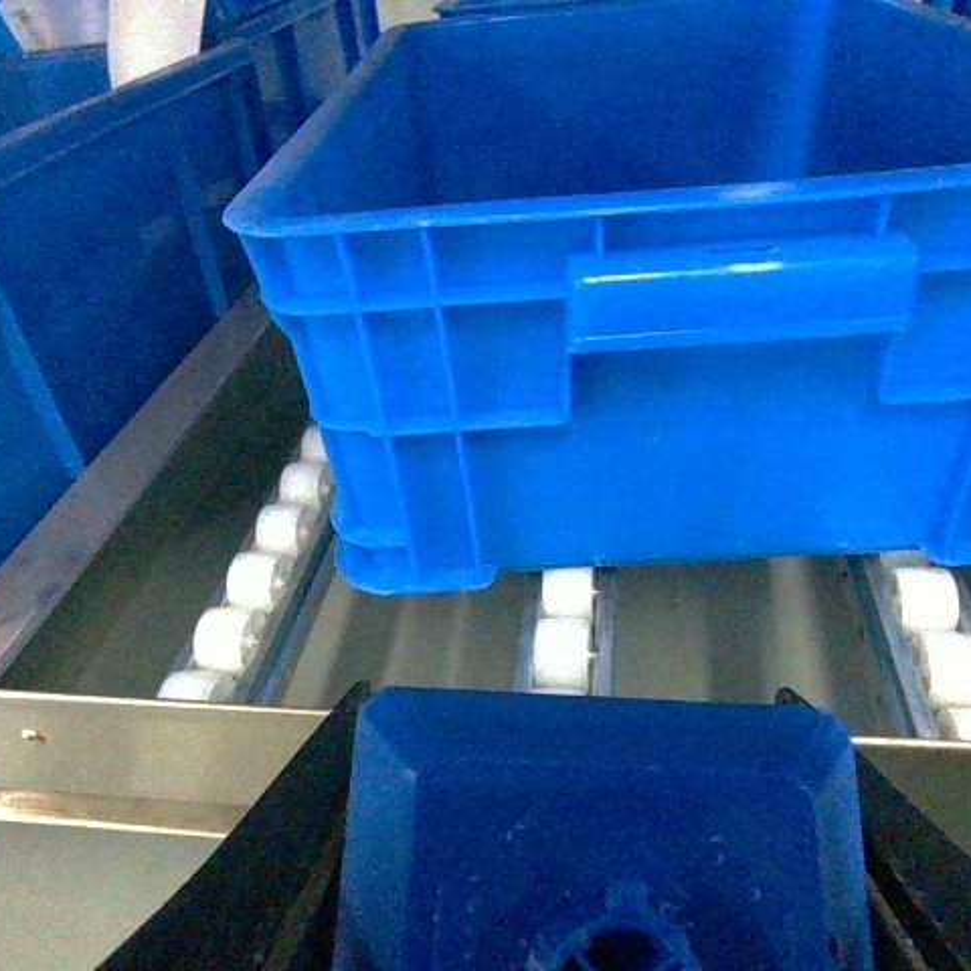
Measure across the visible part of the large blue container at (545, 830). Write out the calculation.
Physical span ≈ 4.2 cm
Edge pixels: (348, 830), (858, 830)
Span in the image = 858 − 348 = 510 px
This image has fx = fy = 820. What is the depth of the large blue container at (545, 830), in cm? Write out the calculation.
Depth = focal length × physical span / span in the image = 820 × 4.2 / 510 = 6.8 cm
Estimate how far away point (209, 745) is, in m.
0.298
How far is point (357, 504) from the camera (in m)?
0.321
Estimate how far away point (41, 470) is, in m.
0.389
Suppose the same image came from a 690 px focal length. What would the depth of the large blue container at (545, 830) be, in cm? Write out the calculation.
Depth = focal length × physical span / span in the image = 690 × 4.2 / 510 = 5.7 cm
